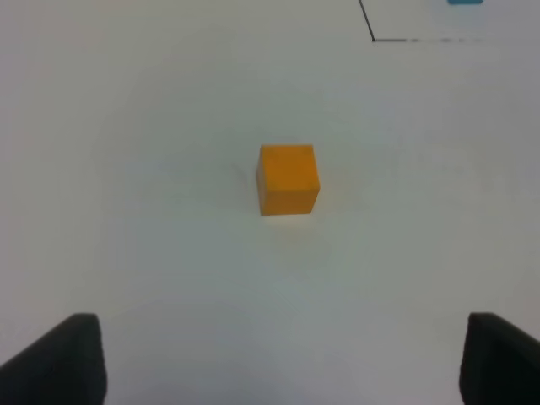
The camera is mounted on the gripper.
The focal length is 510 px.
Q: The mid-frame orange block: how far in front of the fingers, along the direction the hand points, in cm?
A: 23.4 cm.
